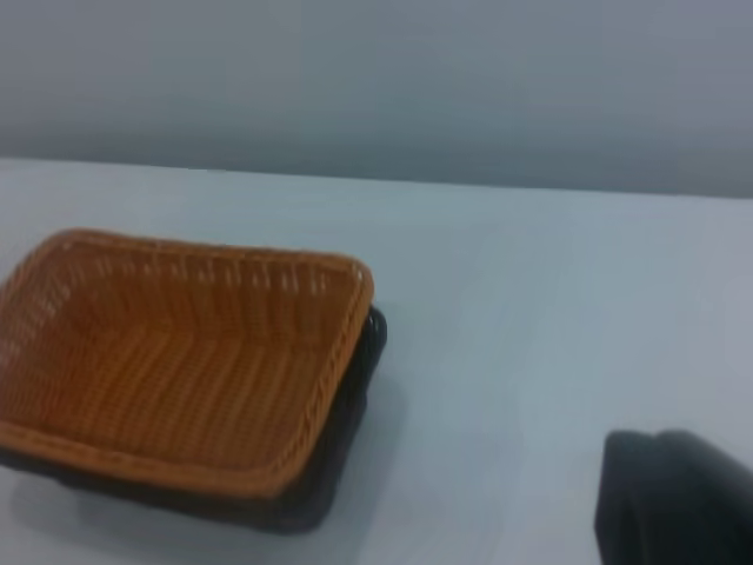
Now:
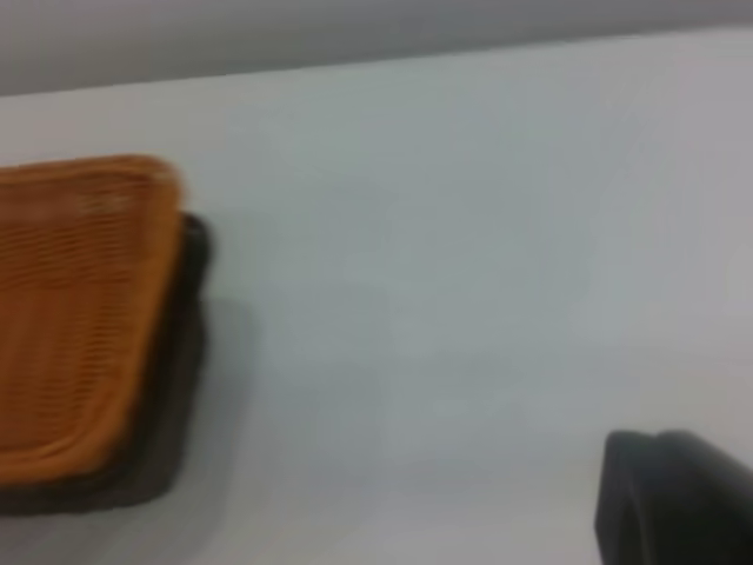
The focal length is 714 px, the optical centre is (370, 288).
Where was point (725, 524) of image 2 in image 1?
on the gripper
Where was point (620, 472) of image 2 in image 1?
on the gripper
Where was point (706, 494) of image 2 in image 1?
on the gripper
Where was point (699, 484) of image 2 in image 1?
on the gripper
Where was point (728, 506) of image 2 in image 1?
on the gripper
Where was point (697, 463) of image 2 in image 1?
on the gripper
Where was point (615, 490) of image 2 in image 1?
on the gripper
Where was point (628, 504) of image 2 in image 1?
on the gripper
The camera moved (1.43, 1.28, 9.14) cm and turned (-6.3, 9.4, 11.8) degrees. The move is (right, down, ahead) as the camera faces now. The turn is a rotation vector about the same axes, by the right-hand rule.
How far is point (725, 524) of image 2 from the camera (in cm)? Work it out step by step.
Same point in image 1: it moves with the camera, so can't triangulate
Estimated depth ≈ 9.1 cm
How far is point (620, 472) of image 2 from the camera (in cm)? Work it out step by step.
Same point in image 1: it moves with the camera, so can't triangulate
Estimated depth ≈ 11.5 cm
